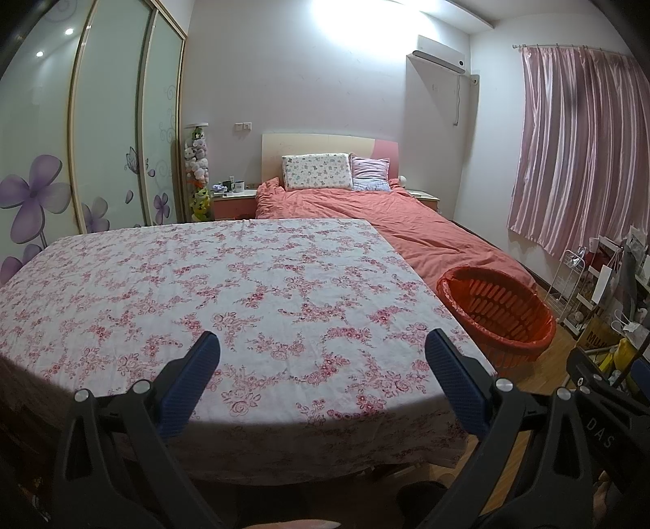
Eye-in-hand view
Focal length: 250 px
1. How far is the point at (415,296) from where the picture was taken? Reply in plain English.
The estimated depth of the point at (415,296) from the camera is 391 millimetres.
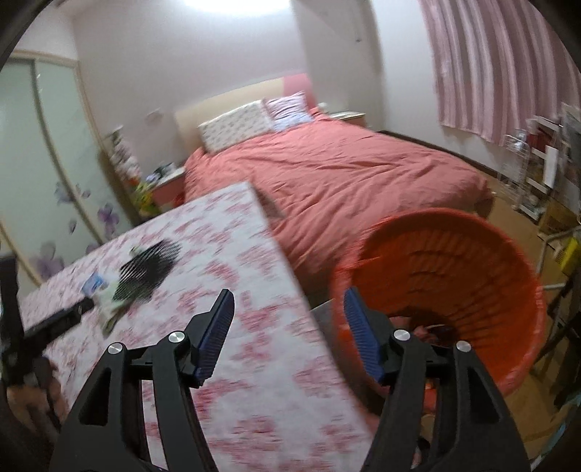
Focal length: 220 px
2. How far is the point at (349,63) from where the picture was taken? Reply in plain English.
The estimated depth of the point at (349,63) from the camera is 2106 millimetres.
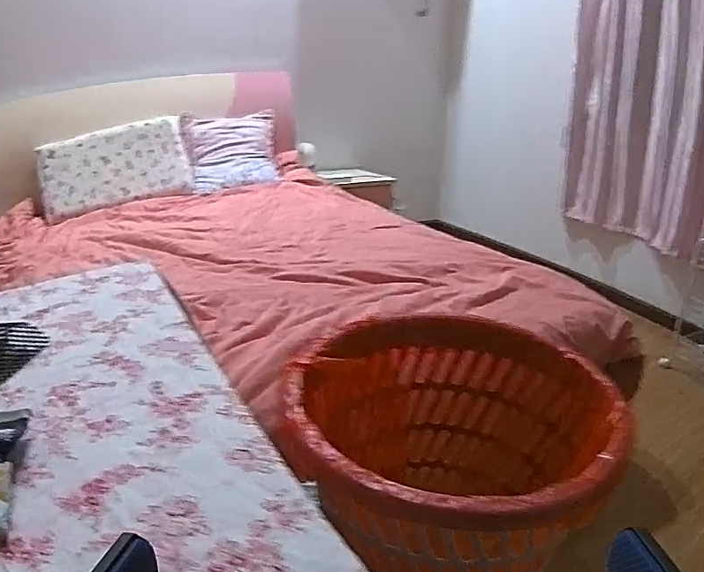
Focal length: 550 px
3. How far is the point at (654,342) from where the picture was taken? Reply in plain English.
The estimated depth of the point at (654,342) from the camera is 2172 millimetres.
